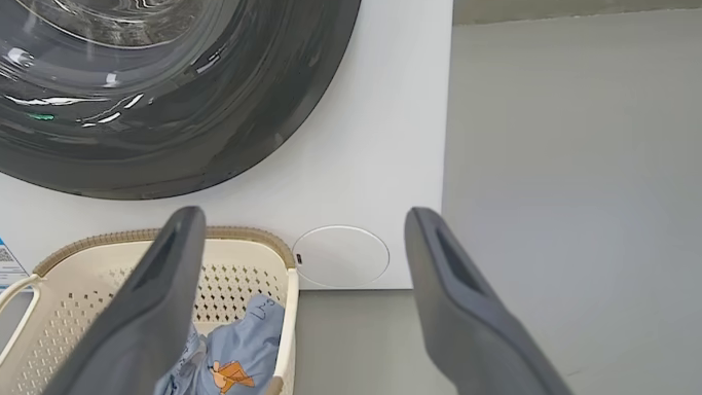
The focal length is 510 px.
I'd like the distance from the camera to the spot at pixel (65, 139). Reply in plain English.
Roughly 16.3 inches from the viewpoint.
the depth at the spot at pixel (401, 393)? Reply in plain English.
Roughly 20.7 inches.
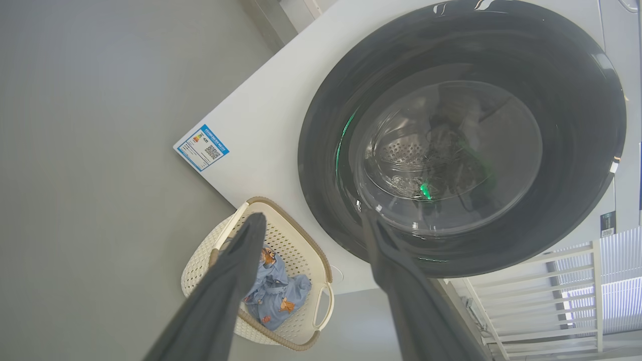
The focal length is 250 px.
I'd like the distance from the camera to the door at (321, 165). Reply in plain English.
Roughly 16.2 inches from the viewpoint.
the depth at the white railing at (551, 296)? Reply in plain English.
Roughly 55.8 inches.
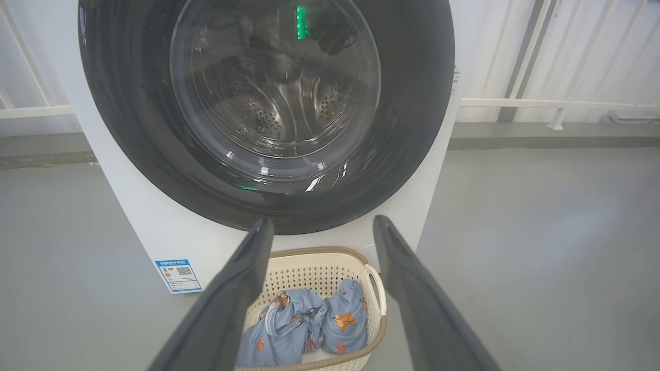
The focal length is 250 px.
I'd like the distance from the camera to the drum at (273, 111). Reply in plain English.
Roughly 16.6 inches from the viewpoint.
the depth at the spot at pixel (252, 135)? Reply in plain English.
Roughly 17.0 inches.
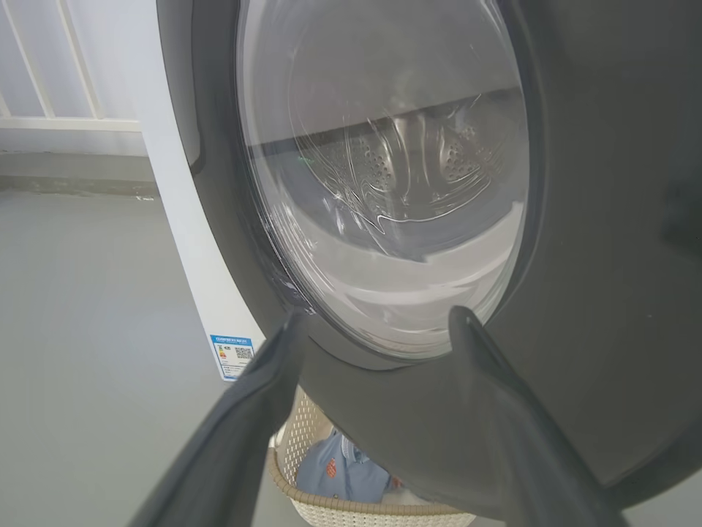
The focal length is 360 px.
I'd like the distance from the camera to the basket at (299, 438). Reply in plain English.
Roughly 19.5 inches from the viewpoint.
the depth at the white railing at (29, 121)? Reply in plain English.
Roughly 48.1 inches.
